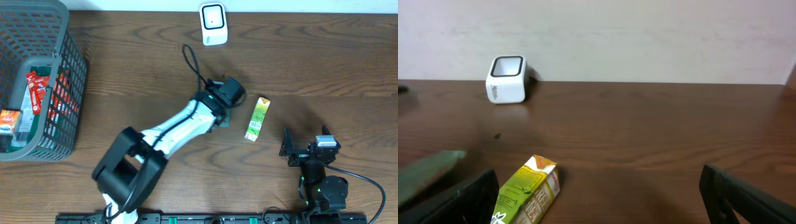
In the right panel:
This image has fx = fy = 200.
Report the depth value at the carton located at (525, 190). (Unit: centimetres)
From where the picture was taken, the carton located at (525, 190) is about 21.4 cm away.
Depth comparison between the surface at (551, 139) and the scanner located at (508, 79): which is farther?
Of the surface at (551, 139) and the scanner located at (508, 79), the camera is farther from the scanner located at (508, 79).
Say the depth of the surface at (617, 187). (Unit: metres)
Relative to the camera, the surface at (617, 187) sits at a depth of 0.285 m.
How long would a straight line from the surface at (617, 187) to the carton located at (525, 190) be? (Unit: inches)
The surface at (617, 187) and the carton located at (525, 190) are 5.1 in apart.
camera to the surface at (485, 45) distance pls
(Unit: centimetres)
The surface at (485, 45) sits 57.1 cm from the camera.
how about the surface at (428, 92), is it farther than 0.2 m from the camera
Yes
